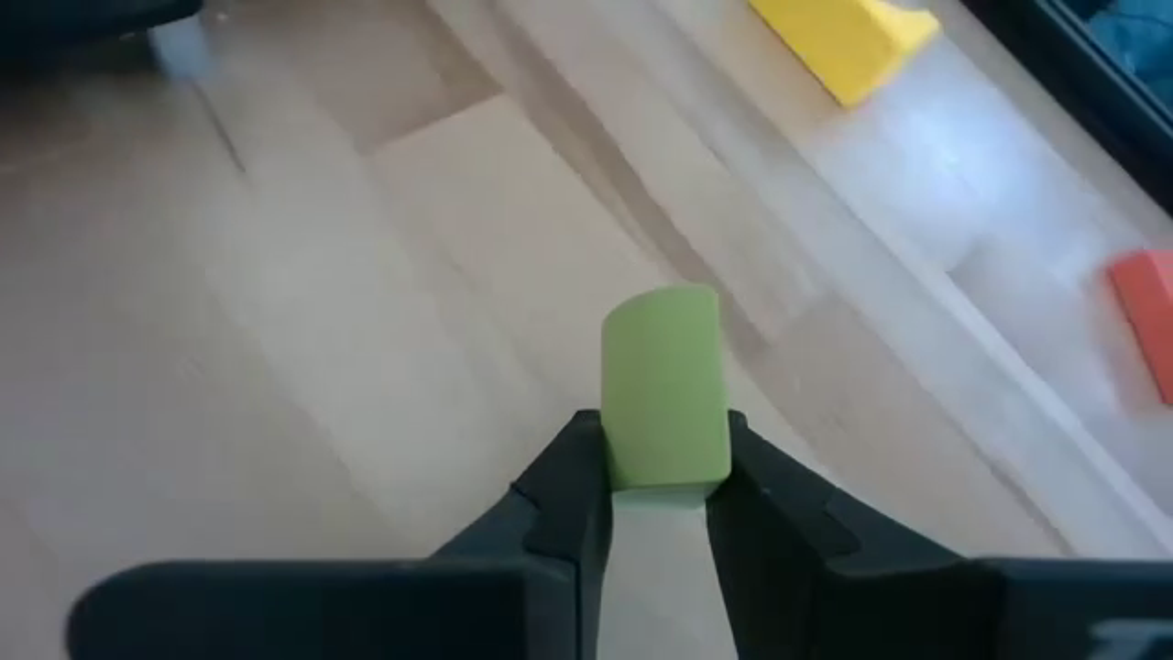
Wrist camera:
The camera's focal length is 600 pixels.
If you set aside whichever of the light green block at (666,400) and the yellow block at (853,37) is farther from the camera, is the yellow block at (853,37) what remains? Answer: no
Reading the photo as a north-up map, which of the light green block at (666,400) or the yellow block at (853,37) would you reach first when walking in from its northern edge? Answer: the yellow block
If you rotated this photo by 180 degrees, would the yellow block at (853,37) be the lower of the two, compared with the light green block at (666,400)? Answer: yes
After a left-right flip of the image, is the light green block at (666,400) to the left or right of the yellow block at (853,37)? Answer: right
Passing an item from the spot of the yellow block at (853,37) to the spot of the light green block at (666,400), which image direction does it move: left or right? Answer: left
